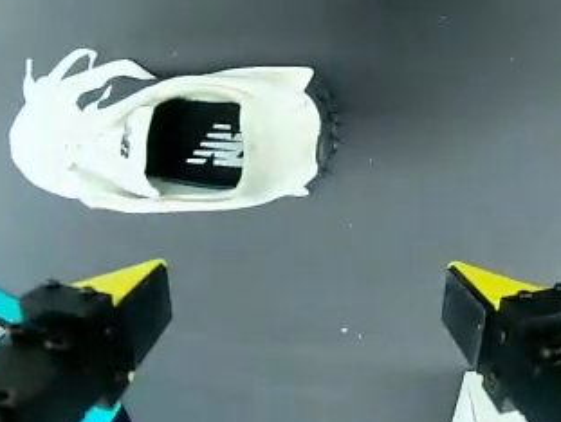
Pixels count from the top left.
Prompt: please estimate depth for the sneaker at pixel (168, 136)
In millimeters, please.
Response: Roughly 243 mm.

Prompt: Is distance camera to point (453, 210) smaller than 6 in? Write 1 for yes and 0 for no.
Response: 0

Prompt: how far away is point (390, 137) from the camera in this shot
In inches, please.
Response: That's 10.1 in.

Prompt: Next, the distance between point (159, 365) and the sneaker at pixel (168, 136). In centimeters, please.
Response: Approximately 27.8 cm.

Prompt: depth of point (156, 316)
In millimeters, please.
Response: 103 mm, roughly.

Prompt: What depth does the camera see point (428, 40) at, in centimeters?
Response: The camera is 22.9 cm from point (428, 40).

